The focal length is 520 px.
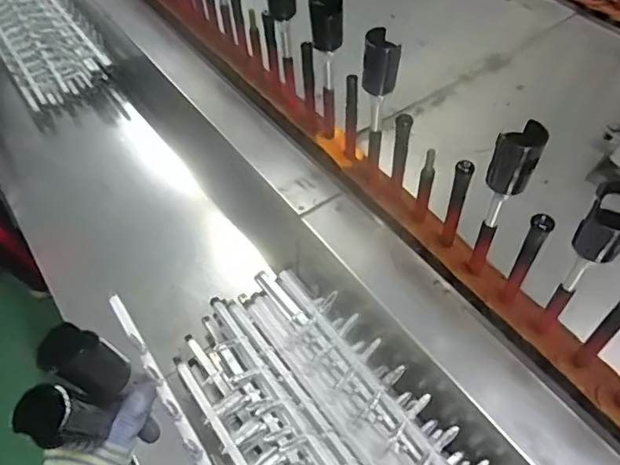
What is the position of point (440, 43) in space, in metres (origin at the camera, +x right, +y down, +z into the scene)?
(0.246, -0.356, 0.972)

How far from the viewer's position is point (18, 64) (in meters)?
1.237

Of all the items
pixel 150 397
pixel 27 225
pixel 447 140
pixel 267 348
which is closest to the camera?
pixel 150 397

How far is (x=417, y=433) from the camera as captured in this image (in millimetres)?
625

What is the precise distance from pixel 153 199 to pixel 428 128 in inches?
22.05

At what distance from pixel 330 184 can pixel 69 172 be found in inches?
25.54

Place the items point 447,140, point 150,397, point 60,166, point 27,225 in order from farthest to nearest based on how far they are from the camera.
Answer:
1. point 60,166
2. point 27,225
3. point 447,140
4. point 150,397

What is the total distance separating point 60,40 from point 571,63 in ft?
3.789

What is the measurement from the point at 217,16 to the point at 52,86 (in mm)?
528

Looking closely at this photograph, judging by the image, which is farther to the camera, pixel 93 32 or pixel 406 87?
pixel 93 32

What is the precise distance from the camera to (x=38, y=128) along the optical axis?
116.7cm

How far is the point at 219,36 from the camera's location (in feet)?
3.099

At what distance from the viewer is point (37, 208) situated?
3.438 ft

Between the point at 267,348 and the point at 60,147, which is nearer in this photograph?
the point at 267,348

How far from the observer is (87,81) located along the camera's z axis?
118.9cm

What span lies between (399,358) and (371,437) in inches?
4.42

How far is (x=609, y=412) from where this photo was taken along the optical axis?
530mm

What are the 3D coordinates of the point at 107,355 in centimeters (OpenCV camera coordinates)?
(-16.6, 10.0, 42.2)

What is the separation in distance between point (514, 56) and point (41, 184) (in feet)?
3.233

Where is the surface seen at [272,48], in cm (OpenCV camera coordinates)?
(-5.9, -29.3, 82.0)

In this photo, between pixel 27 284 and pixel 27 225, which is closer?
pixel 27 225

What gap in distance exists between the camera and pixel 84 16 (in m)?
1.267

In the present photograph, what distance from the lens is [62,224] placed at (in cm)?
101.4
